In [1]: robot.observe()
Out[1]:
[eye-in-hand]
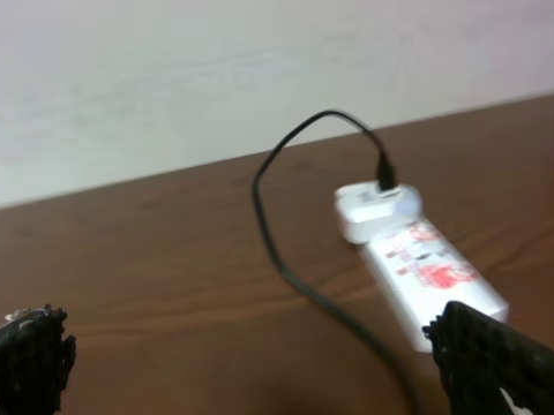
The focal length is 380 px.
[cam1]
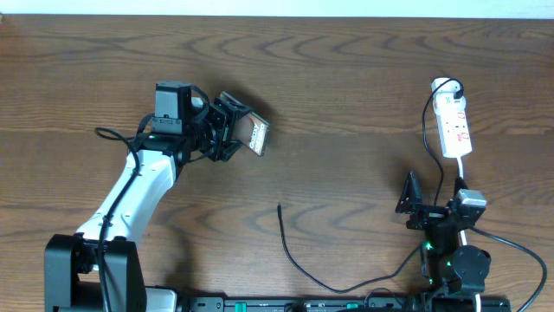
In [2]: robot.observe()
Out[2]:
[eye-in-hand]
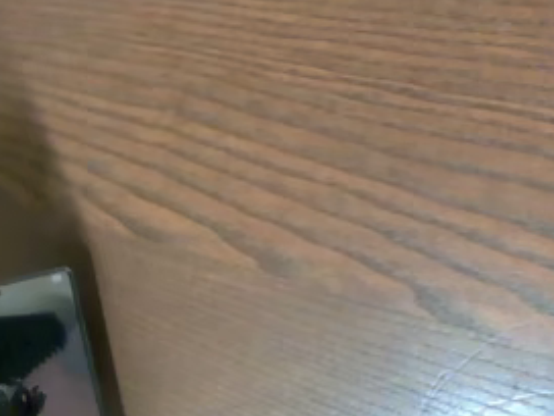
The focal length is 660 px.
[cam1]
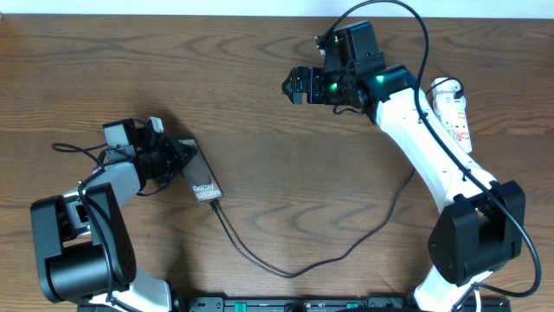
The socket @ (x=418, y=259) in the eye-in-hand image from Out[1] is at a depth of 31.8 centimetres.
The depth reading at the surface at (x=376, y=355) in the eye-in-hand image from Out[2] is 28.6 centimetres.
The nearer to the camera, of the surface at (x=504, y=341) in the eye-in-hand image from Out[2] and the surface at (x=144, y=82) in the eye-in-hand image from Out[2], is the surface at (x=504, y=341) in the eye-in-hand image from Out[2].
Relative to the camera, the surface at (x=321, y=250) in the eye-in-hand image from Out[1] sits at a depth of 38.6 centimetres.
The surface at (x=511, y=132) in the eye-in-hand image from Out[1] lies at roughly 54.0 centimetres from the camera.
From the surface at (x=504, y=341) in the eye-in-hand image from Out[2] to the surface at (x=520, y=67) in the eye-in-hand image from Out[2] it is 10.8 centimetres.
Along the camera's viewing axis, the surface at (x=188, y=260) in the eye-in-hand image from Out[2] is 34.6 centimetres out.
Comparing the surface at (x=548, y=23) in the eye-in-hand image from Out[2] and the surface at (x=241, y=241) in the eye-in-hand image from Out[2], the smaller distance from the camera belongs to the surface at (x=548, y=23) in the eye-in-hand image from Out[2].
